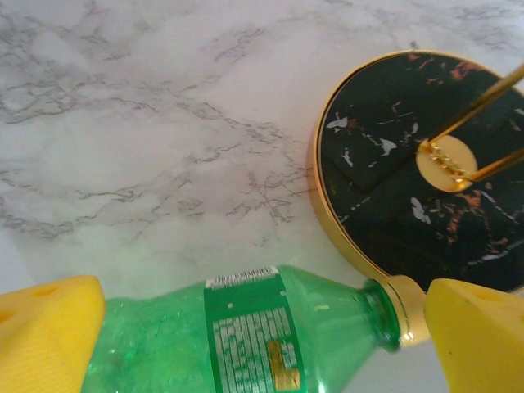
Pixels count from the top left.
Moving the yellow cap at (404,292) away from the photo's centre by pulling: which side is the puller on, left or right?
right
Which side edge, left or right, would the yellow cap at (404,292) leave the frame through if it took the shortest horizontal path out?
right
